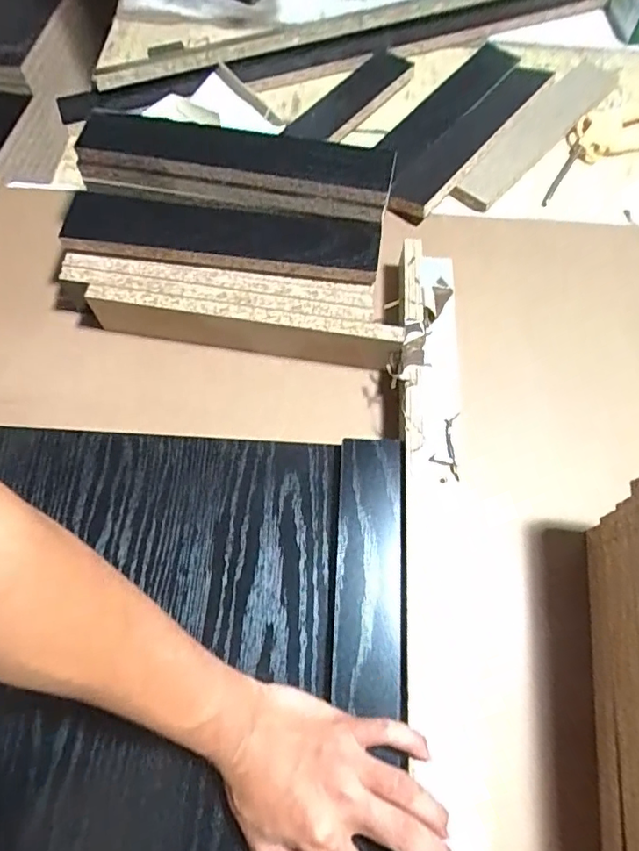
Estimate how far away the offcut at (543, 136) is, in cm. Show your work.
Edges: (462, 203), (601, 68)
Physical span: about 23.7 cm
Span in the image = sqrt((601 - 462)^2 + (203 - 68)^2) = 194 px
Focal length: about 540 px
Depth = focal length * physical span / span in the image = 540 * 23.7 / 194 = 66.0 cm
